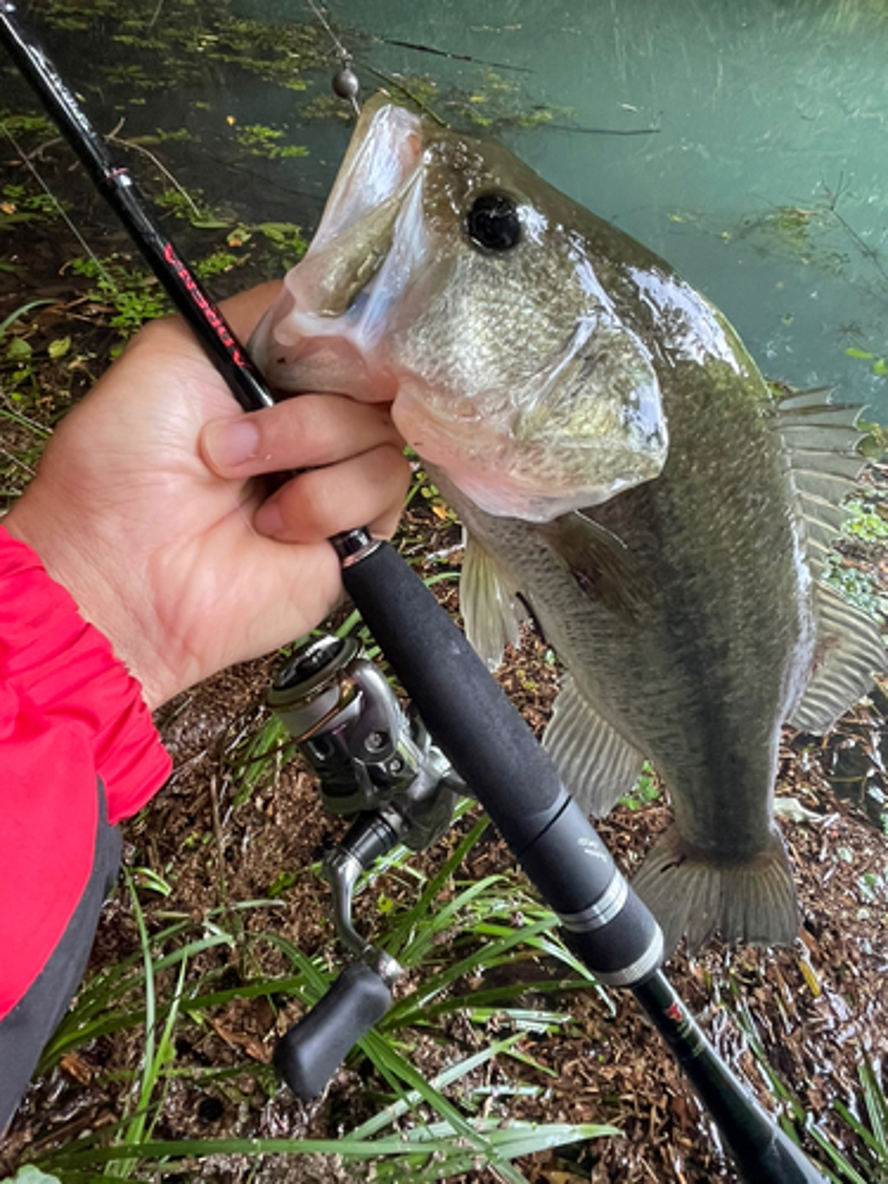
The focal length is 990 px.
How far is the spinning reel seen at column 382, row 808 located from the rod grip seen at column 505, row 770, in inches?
My estimate is 2.6 in.
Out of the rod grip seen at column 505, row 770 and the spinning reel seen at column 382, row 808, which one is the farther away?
Probably the spinning reel.
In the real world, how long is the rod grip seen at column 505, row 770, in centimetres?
Around 12.4 cm, longest side.
